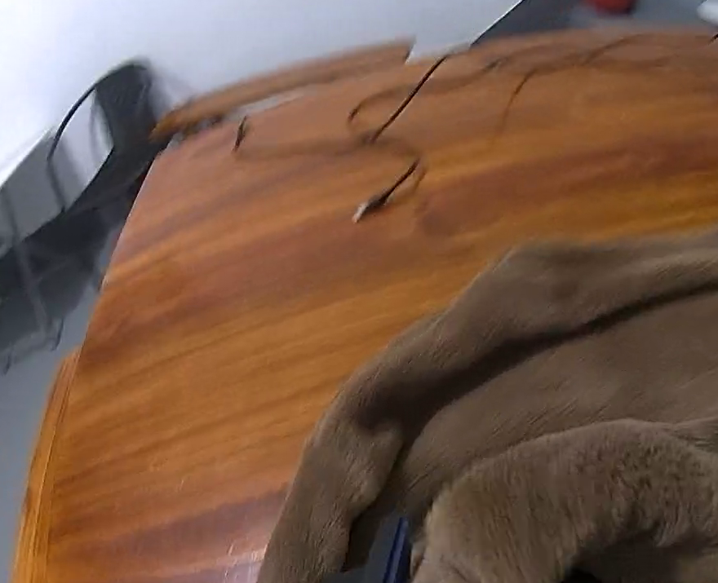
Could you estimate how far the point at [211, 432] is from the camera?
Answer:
around 28.7 cm
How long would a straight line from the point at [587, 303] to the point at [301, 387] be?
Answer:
around 16.4 cm
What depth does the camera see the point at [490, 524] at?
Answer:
around 8.6 cm
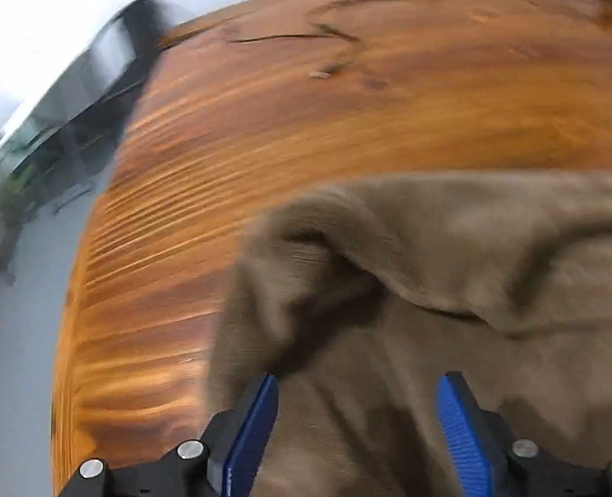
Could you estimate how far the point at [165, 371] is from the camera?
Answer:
around 23.3 cm
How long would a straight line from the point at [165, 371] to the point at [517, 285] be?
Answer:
around 23.7 cm
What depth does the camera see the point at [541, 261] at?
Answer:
around 16.7 cm
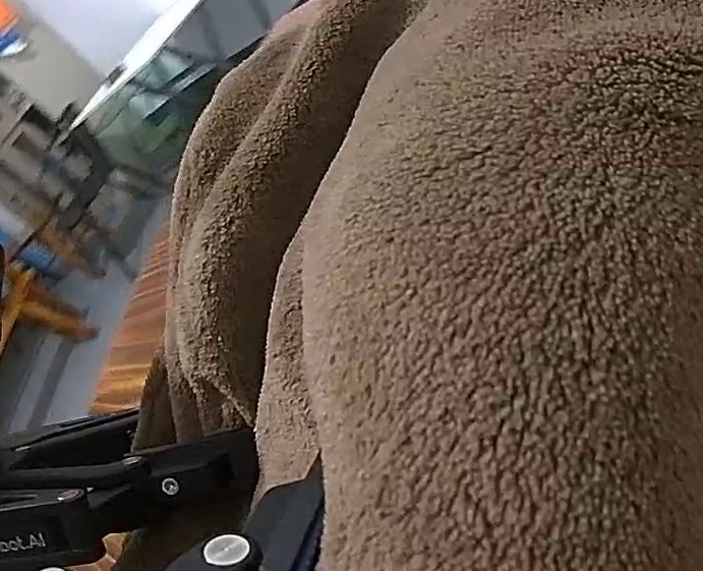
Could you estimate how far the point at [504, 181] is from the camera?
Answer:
around 8.4 cm
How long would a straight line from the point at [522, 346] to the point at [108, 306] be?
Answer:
around 318.2 cm
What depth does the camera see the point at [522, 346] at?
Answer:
around 7.4 cm
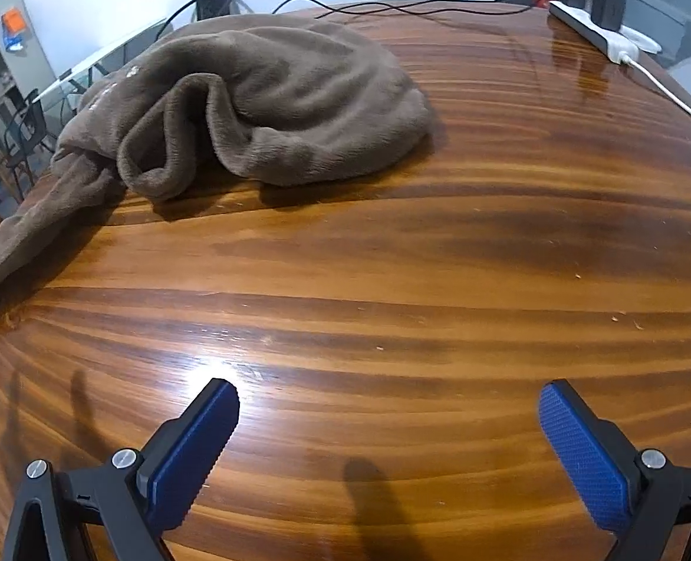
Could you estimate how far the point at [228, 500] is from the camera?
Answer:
around 13.6 cm
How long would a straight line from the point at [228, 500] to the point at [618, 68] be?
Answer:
around 50.0 cm
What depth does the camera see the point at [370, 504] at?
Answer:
around 12.6 cm
